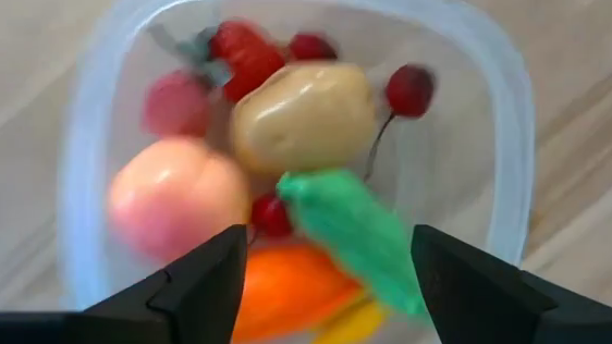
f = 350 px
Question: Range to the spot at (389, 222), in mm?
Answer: 138 mm

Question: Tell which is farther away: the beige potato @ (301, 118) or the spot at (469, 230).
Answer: the spot at (469, 230)

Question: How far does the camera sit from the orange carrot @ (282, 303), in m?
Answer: 0.137 m

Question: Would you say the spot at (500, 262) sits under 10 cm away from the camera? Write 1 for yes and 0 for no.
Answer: 1

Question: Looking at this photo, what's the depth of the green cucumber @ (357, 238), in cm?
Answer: 13.3 cm

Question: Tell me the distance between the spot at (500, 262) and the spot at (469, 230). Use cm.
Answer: 10.5 cm

